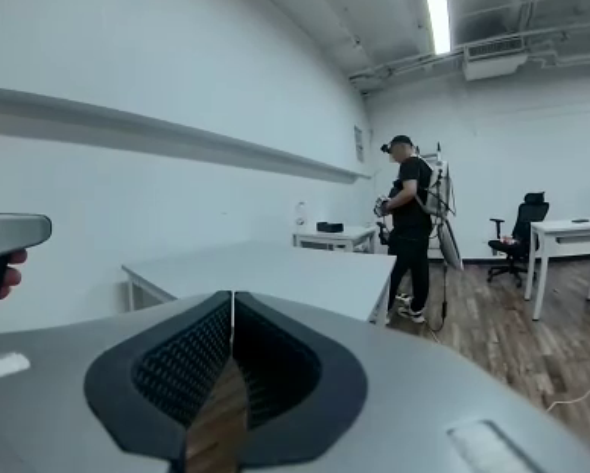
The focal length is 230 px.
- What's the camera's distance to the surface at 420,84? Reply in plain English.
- In camera coordinates, the surface at 420,84 has a depth of 124.1in.
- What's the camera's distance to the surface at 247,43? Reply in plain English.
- In camera coordinates, the surface at 247,43 has a depth of 52.7in.
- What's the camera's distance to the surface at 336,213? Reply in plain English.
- In camera coordinates, the surface at 336,213 has a depth of 114.7in.
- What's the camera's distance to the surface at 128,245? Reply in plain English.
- In camera coordinates, the surface at 128,245 has a depth of 37.2in.
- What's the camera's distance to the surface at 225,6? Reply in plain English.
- In camera coordinates, the surface at 225,6 has a depth of 44.3in.
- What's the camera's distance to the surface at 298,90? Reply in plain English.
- In camera coordinates, the surface at 298,90 has a depth of 75.5in.
